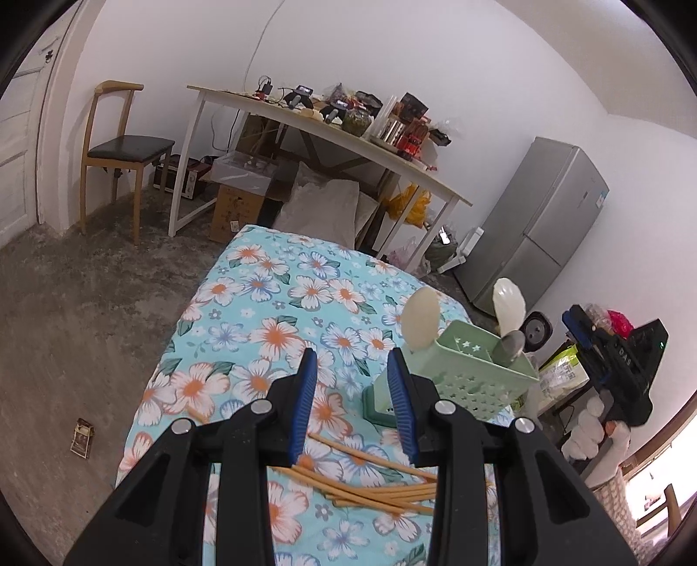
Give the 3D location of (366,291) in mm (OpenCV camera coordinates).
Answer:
(30, -4, 469)

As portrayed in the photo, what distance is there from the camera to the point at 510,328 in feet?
0.965

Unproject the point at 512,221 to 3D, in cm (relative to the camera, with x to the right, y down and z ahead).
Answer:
(130.3, -56.7, 178.7)

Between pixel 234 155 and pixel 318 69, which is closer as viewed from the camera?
pixel 234 155

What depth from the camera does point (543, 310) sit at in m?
1.882

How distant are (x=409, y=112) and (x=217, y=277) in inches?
66.52

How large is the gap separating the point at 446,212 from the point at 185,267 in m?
1.088

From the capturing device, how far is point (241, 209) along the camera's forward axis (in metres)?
1.128

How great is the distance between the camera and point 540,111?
1507mm

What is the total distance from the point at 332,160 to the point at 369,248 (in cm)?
69.2

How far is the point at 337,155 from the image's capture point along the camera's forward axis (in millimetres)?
1728

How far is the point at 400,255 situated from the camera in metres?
1.683

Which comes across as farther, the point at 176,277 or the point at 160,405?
the point at 176,277

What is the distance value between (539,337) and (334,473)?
1831 millimetres

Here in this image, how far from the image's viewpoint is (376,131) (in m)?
1.166

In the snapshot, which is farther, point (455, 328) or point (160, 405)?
point (455, 328)

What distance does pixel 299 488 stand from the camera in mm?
192

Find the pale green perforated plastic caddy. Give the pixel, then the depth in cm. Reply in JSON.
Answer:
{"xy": [477, 375], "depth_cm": 24.7}
